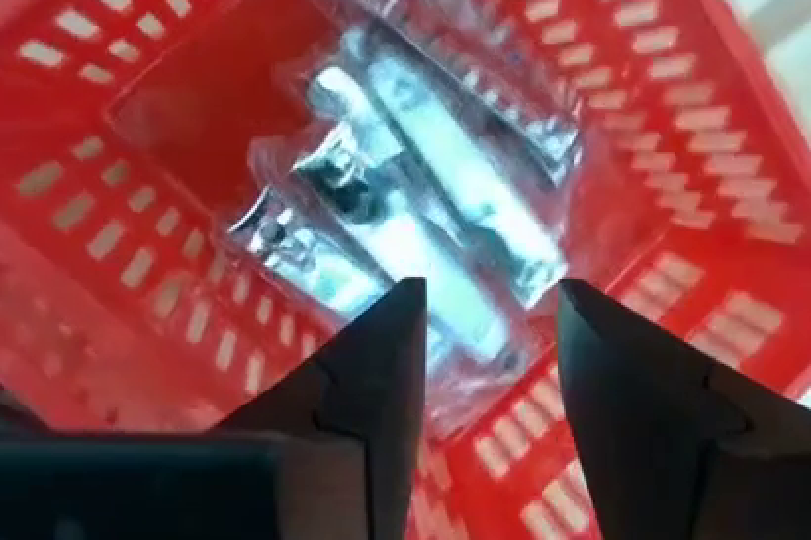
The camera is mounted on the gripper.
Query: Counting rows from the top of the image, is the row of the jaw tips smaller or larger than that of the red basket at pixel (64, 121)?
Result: Larger
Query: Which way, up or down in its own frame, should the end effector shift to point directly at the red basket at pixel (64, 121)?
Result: Up
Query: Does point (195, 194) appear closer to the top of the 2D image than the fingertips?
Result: Yep
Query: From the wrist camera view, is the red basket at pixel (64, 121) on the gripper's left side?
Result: Yep
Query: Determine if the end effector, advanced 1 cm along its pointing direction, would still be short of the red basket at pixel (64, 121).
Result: Yep
